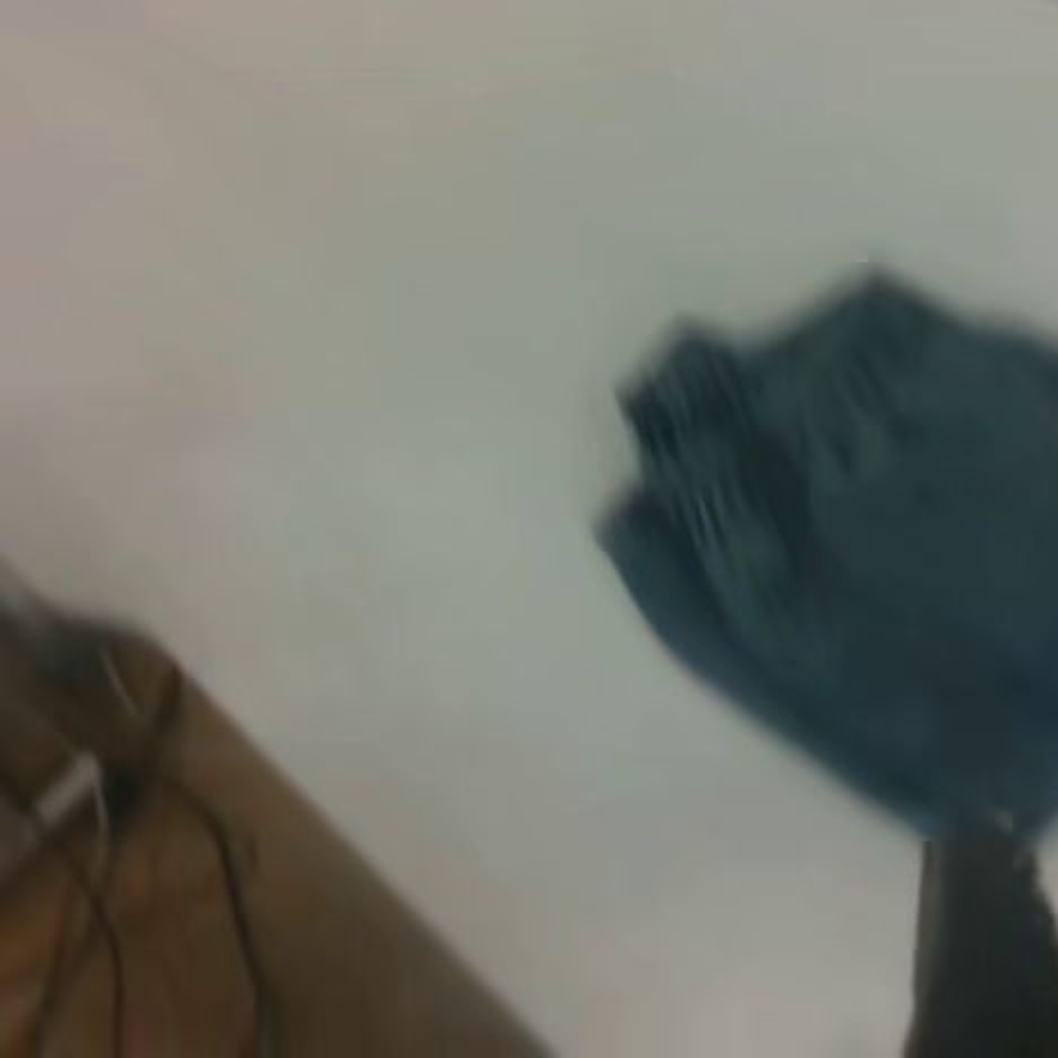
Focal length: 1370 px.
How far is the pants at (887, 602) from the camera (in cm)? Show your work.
Physical span ≈ 22.4 cm
Endpoints: (797, 746), (1050, 344)
Span in pixels = sqrt((1050 - 797)^2 + (746 - 344)^2) = 475 px
Distance from the camera = focal length * physical span / span in pixels = 1370 * 22.4 / 475 = 64.6 cm
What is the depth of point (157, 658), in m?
0.630
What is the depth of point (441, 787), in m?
0.599
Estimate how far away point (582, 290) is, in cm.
68.4
